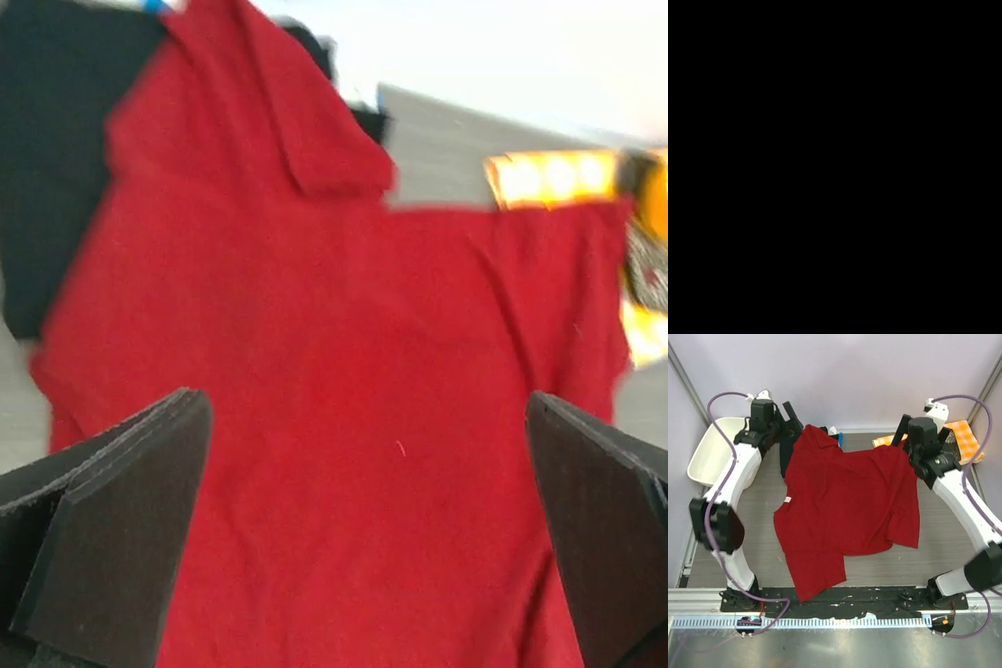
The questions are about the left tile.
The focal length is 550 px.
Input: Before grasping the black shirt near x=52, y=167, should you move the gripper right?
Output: no
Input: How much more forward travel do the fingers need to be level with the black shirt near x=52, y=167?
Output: approx. 20.3 cm
